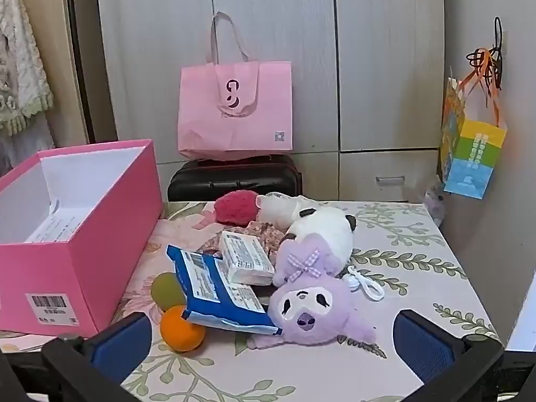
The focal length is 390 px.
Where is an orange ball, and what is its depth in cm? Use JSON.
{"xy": [178, 333], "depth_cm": 31.2}
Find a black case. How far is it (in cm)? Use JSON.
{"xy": [201, 180], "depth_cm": 105.4}
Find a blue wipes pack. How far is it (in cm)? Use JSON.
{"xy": [219, 304], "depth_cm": 31.6}
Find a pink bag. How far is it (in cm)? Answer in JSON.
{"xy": [234, 113], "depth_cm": 103.9}
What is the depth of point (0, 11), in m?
0.89
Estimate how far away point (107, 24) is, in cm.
101.0
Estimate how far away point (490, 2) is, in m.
0.76
